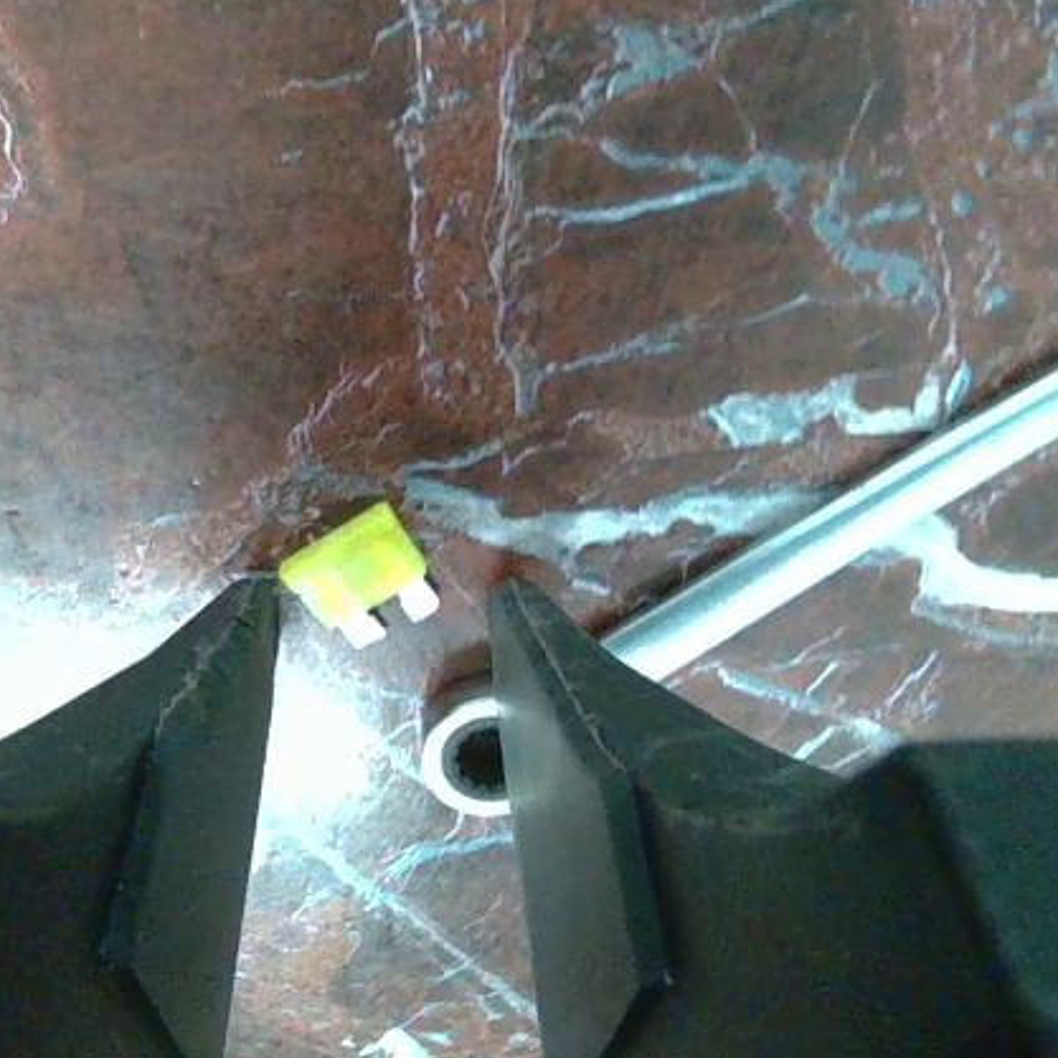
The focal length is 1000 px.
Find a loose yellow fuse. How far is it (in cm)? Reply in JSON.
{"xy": [353, 569], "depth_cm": 14.3}
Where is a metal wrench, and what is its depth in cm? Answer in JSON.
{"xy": [841, 526], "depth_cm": 14.3}
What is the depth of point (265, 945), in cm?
17.6
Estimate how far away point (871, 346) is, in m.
0.136
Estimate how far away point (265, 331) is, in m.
0.135
